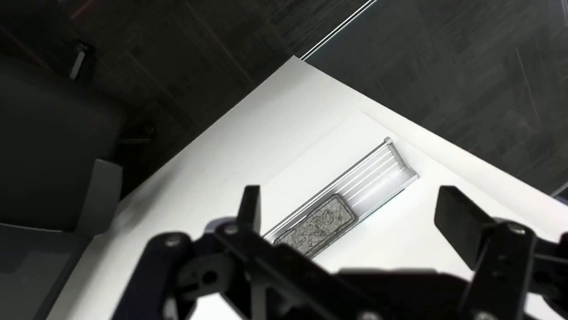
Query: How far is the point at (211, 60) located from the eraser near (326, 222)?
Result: That's roughly 118.3 cm.
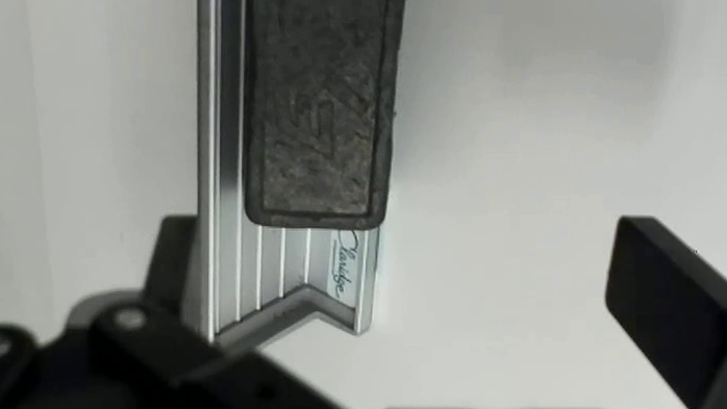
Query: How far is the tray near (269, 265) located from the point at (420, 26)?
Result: That's roughly 11.4 cm.
